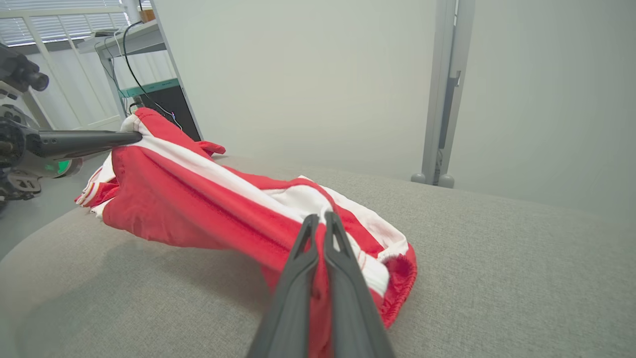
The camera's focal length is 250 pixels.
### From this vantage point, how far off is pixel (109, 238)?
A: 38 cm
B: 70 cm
A

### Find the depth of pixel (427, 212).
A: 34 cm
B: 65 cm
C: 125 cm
A

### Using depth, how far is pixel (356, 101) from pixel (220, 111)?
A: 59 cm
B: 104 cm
A

